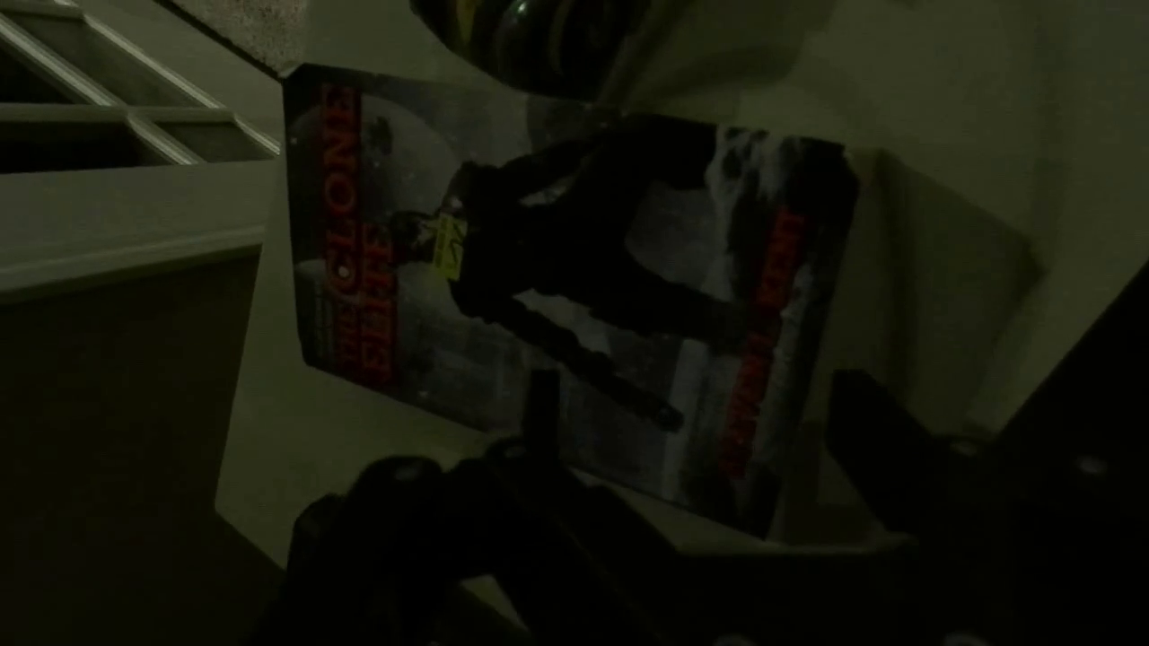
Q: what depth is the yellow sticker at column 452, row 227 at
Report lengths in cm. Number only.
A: 19.5
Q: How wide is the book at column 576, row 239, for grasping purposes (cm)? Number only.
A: 10.3
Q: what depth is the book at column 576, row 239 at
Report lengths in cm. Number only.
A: 17.9
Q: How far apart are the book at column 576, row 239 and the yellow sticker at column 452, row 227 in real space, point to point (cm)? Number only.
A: 4.1
